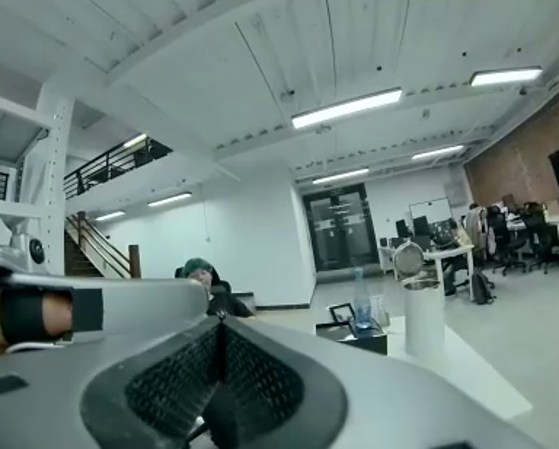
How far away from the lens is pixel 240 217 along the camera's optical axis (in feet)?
14.50

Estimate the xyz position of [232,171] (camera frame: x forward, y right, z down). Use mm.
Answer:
(4058, -886, -1024)

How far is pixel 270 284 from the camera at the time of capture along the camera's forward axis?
422.3cm

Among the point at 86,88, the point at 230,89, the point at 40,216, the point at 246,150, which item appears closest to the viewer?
the point at 40,216

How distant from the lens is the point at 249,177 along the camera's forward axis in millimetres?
4463

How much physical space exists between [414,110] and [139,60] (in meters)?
3.80

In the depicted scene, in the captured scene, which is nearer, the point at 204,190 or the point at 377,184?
the point at 204,190

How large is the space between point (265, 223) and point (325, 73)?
2846 millimetres

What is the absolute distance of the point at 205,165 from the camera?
3329 millimetres

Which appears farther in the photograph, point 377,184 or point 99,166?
point 377,184

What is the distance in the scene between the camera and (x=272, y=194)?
4.35 meters

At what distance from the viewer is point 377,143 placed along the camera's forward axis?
14.084ft

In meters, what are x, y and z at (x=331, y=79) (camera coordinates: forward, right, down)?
(2.197, 0.636, -1.579)

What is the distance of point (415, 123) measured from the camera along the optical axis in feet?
11.79

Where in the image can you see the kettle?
(425,319)

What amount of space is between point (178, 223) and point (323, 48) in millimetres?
4361

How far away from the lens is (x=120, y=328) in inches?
2.89

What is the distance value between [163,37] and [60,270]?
5.818 ft
